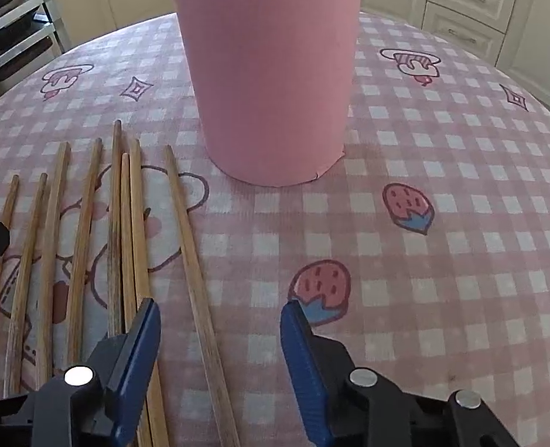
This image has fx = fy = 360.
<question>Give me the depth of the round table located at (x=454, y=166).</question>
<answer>0.19 metres or so.</answer>
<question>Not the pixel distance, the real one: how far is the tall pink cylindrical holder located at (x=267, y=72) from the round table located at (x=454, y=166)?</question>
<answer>That's roughly 0.13 metres.</answer>
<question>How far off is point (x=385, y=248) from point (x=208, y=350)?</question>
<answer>Around 0.09 metres, point to point.</answer>
